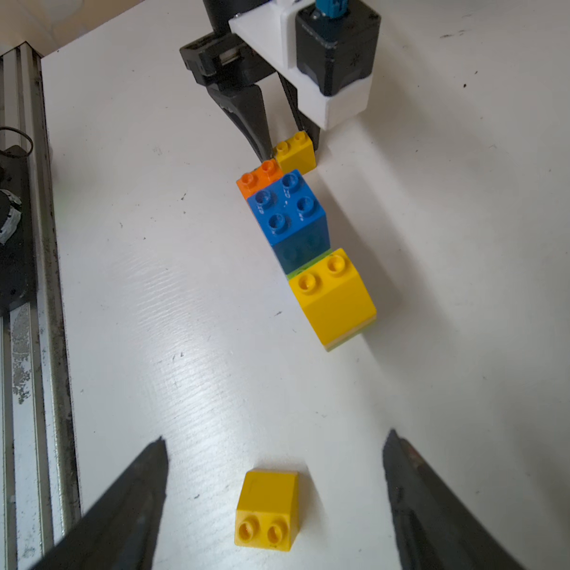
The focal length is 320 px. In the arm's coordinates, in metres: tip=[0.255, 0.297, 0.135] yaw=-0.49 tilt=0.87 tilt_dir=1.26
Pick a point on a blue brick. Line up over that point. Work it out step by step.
Blue brick: pixel (287, 208)
Going straight down, the gripper lands at: (306, 442)
Error right in the picture ≈ 0.003 m
Error up in the picture ≈ 0.108 m
Picture right, in the arm's axes = (cos(yaw), sin(yaw)) = (cos(-0.49), sin(-0.49)) = (0.882, -0.471)
Picture up, in the arm's axes = (-sin(yaw), cos(yaw)) = (0.471, 0.882)
Move = error right × picture right + error up × picture up = 0.003 × (0.882, -0.471) + 0.108 × (0.471, 0.882) = (0.054, 0.094) m
Target = tip + move = (0.255, 0.297) + (0.054, 0.094) = (0.309, 0.391) m
Length of the move = √(0.054² + 0.094²) = 0.108 m
Lined up before moving (within 0.02 m)? 0.108 ≥ 0.02, so no
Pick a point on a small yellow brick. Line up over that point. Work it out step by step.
Small yellow brick: pixel (293, 157)
Going straight down, the gripper lands at: (306, 442)
Error right in the picture ≈ 0.000 m
Error up in the picture ≈ 0.203 m
Picture right, in the arm's axes = (cos(yaw), sin(yaw)) = (cos(-0.49), sin(-0.49)) = (0.882, -0.471)
Picture up, in the arm's axes = (-sin(yaw), cos(yaw)) = (0.471, 0.882)
Move = error right × picture right + error up × picture up = 0.000 × (0.882, -0.471) + 0.203 × (0.471, 0.882) = (0.096, 0.179) m
Target = tip + move = (0.255, 0.297) + (0.096, 0.179) = (0.351, 0.476) m
Length of the move = √(0.096² + 0.179²) = 0.203 m
Lined up before moving (within 0.02 m)? 0.203 ≥ 0.02, so no
